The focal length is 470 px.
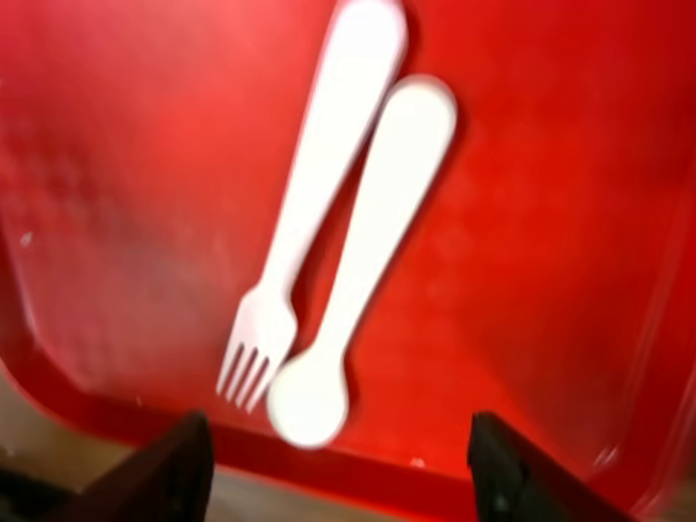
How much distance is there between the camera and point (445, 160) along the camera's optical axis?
151mm

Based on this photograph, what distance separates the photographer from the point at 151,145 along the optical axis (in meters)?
0.181

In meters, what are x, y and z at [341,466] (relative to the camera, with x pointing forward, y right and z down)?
(0.205, -0.003, 0.090)

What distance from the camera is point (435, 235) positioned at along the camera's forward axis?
16.0 cm

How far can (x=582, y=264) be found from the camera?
0.150 meters

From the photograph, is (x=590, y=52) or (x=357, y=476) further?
(x=357, y=476)

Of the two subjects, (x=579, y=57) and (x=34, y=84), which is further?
(x=34, y=84)

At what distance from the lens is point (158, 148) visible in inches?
7.09

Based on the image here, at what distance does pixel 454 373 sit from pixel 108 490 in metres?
0.137

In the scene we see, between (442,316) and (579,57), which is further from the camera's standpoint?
(442,316)

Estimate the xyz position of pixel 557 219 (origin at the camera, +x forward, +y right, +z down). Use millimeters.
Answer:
(148, 65, -13)

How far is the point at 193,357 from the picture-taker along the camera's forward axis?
0.214 meters

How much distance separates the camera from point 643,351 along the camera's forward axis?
15.4 centimetres

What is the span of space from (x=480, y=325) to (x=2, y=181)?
0.711 feet

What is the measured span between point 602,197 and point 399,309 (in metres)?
0.076

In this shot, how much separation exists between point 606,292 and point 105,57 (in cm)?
19.5

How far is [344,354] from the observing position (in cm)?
18.8

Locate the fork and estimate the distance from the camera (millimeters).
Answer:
(309, 219), 169 millimeters
